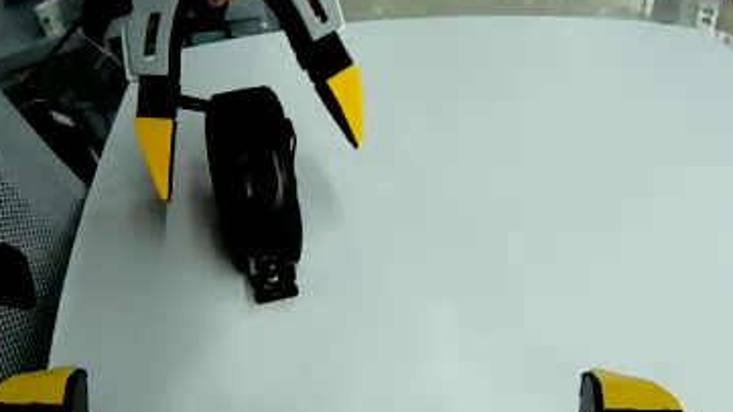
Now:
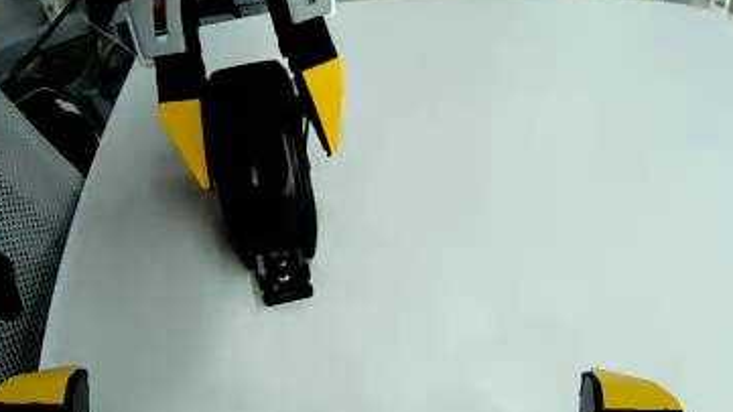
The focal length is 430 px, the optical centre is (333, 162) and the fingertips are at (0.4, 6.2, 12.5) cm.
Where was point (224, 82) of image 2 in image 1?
[222, 103]
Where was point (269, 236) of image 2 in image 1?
[260, 243]
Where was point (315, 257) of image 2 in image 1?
[301, 261]
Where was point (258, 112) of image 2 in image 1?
[252, 131]
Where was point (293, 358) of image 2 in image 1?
[285, 358]
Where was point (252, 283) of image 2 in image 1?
[245, 283]
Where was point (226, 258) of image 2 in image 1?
[221, 262]
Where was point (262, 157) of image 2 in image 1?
[255, 171]
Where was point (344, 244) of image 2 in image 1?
[332, 252]
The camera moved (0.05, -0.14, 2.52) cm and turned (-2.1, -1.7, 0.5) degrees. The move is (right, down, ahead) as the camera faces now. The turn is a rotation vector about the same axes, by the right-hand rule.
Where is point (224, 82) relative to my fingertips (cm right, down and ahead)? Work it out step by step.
In image 1: (222, 103)
Lens distortion: too large to triangulate
Depth by eye ≈ 20.1 cm
Right of the camera ≈ -5.3 cm
Down from the camera ≈ -3.9 cm
Offset = (right, down, depth) - fingertips = (-5.3, -3.9, 20.1) - (0.4, 6.2, 12.5) = (-5.7, -10.1, 7.6) cm
Between the fingers? no
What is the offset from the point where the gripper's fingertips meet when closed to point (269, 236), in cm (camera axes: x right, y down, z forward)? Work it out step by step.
In image 1: (260, 243)
Lens distortion: small
Without the rotation = (260, 243) rotated by (2.1, 1.7, -0.5) degrees = (274, 227)
Shift in y = 227 - 236 = -9 px, too small to triangulate
Depth by eye ≈ 19.8 cm
Right of the camera = (x - centre x) · depth / focal length = (269 - 333) · 19.8 / 430 = -2.9 cm
Down from the camera = (y - centre y) · depth / focal length = (236 - 162) · 19.8 / 430 = 3.4 cm
Offset = (right, down, depth) - fingertips = (-2.9, 3.4, 19.8) - (0.4, 6.2, 12.5) = (-3.3, -2.8, 7.3) cm
Between the fingers? no
